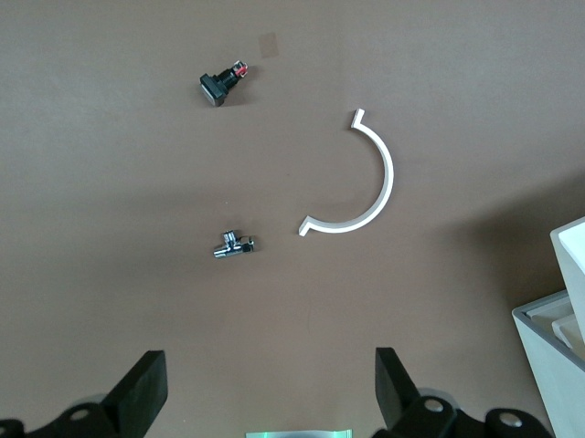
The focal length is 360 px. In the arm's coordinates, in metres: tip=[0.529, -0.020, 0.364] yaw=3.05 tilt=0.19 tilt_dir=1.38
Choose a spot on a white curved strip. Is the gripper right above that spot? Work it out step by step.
White curved strip: pixel (309, 224)
Where the gripper would land: (292, 196)
Gap right in the picture: about 0.024 m
Gap up in the picture: about -0.037 m
Picture right, in the arm's axes = (cos(yaw), sin(yaw)) = (cos(3.05), sin(3.05)) = (-0.996, 0.091)
Picture up, in the arm's axes = (-sin(yaw), cos(yaw)) = (-0.091, -0.996)
Move = gap right * picture right + gap up * picture up = 0.024 * (-0.996, 0.091) + (-0.037) * (-0.091, -0.996) = (-0.021, 0.039) m
Goal = tip + move = (0.529, -0.020) + (-0.021, 0.039) = (0.508, 0.019) m
Length of the move = sqrt((-0.021)^2 + 0.039^2) = 0.044 m
Lined up (within 0.02 m)? 0.044 >= 0.02, so no
